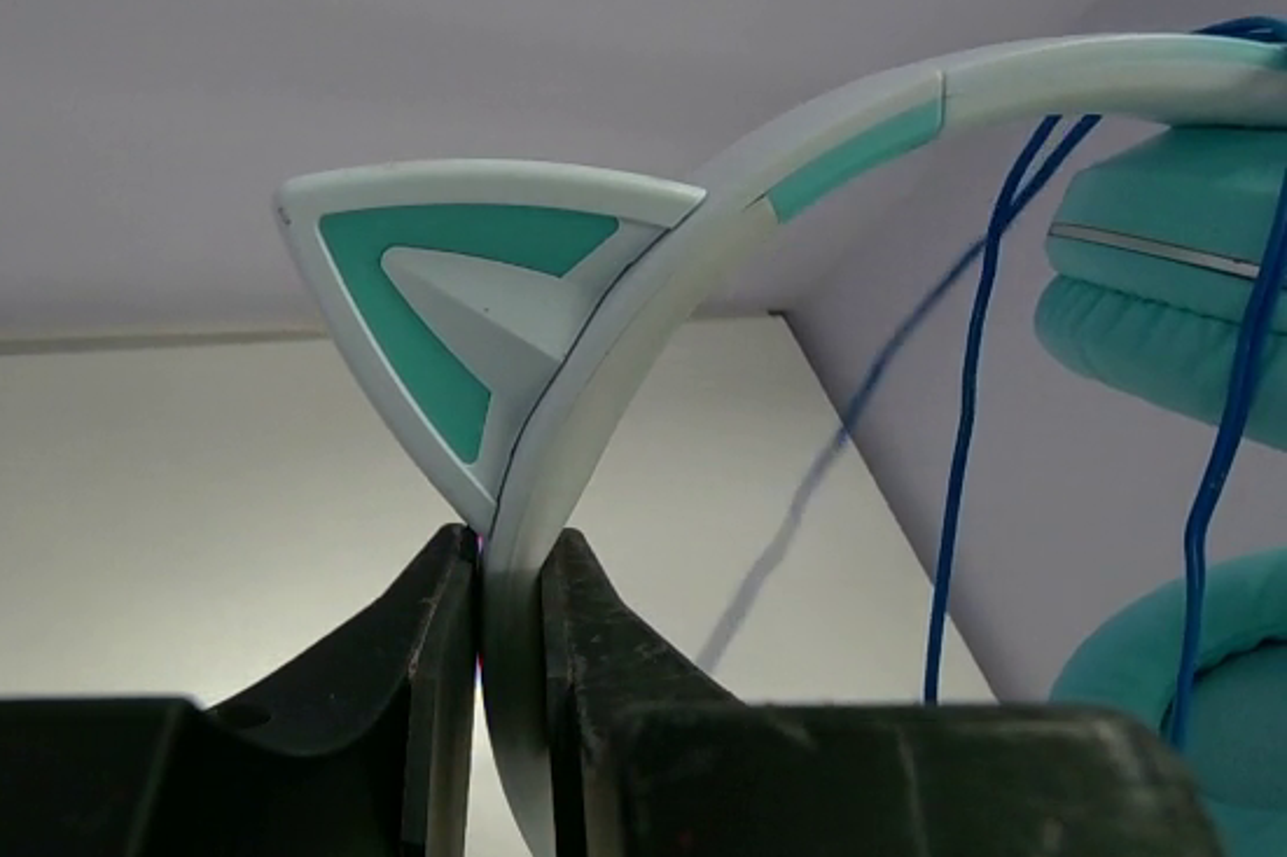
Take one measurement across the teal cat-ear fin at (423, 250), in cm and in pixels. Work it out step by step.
Real span ≈ 3.8 cm
Edge pixels: (310, 177), (570, 347)
Apparent span = √((570 − 310)² + (347 − 177)²) = 311 px
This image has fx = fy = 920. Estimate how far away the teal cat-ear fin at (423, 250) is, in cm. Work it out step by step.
Distance from the camera = focal length × real span ÷ apparent span = 920 × 3.8 ÷ 311 = 11.2 cm
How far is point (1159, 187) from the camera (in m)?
0.116
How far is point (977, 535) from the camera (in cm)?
88.2
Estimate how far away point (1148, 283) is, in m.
0.120
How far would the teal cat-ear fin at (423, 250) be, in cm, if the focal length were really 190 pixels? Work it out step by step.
Distance from the camera = focal length × real span ÷ apparent span = 190 × 3.8 ÷ 311 = 2.3 cm
